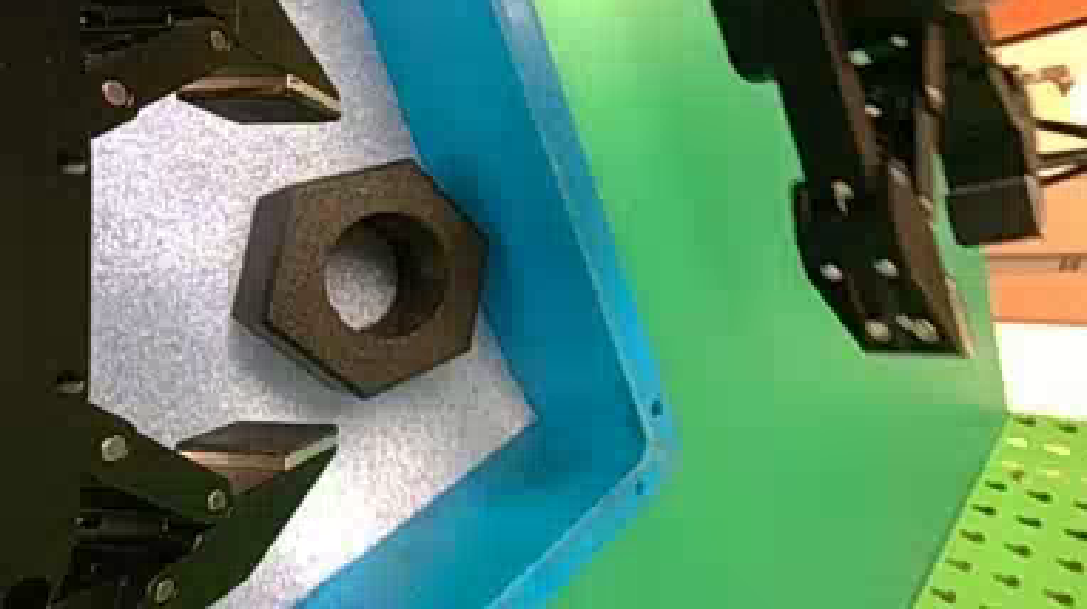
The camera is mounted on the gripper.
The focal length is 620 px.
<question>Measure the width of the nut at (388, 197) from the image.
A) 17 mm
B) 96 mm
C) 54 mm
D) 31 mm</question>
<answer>B</answer>
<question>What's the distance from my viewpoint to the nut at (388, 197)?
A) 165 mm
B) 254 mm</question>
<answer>B</answer>
